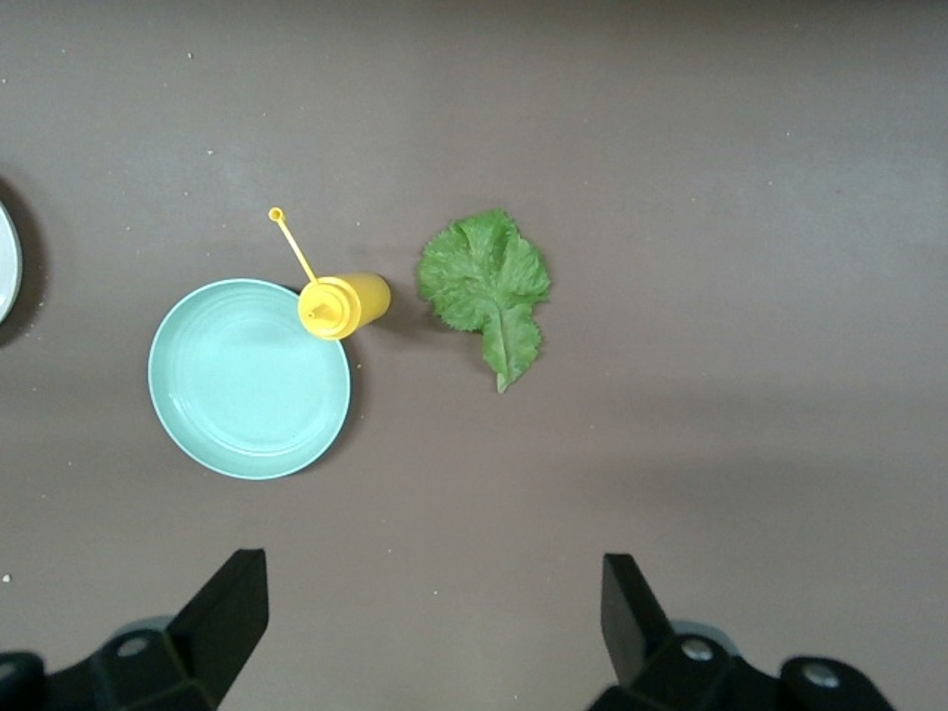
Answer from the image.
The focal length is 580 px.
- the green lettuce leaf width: 6 inches
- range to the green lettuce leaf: 21 inches
